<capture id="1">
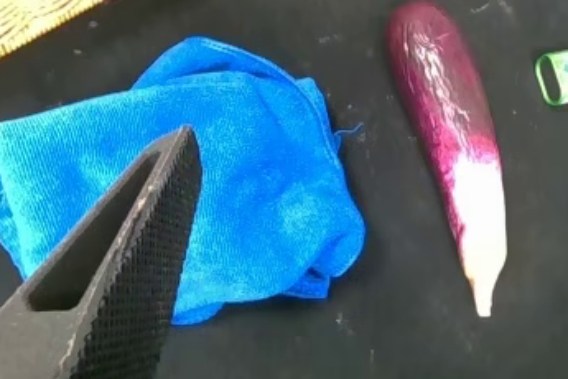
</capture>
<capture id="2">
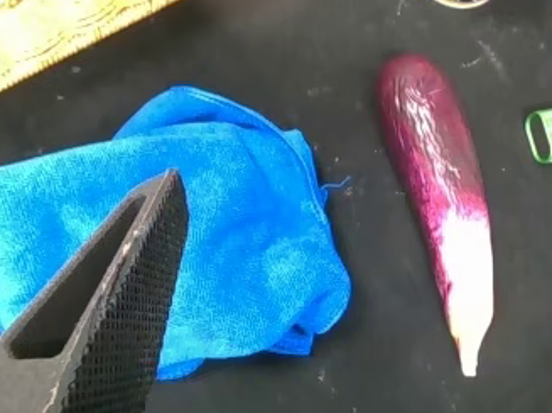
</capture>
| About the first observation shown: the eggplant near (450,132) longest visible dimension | 15.1 centimeters |
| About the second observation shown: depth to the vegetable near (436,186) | 27.9 centimeters |
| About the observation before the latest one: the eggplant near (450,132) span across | 3.5 centimeters |
